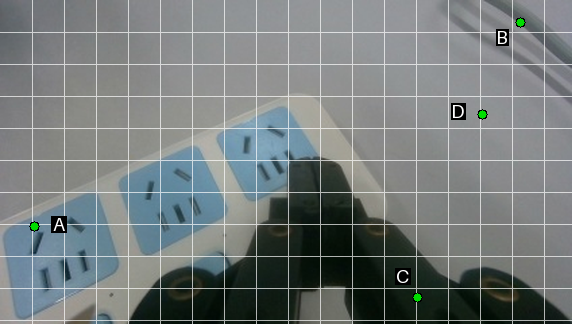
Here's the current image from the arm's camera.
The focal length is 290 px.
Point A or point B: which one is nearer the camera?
point A
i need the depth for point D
6.6 inches
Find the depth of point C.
2.0 inches
